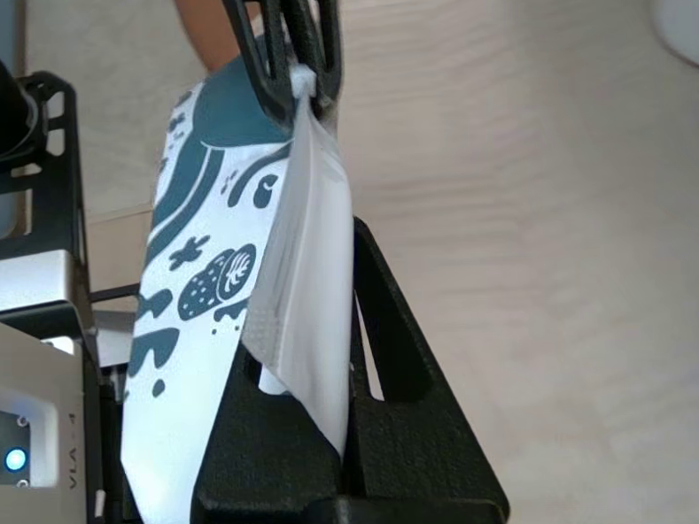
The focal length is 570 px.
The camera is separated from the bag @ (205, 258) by 145 millimetres.
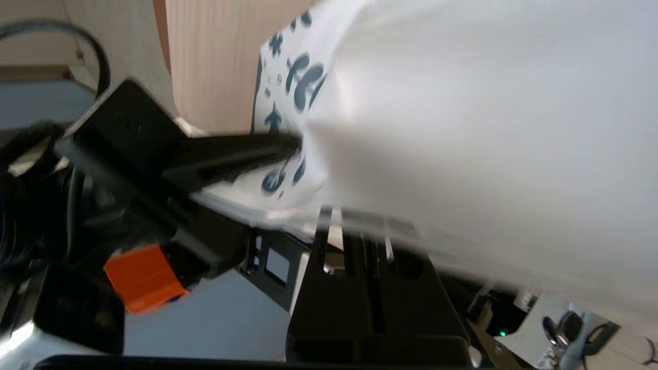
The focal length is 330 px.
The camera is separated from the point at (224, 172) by 163 millimetres.
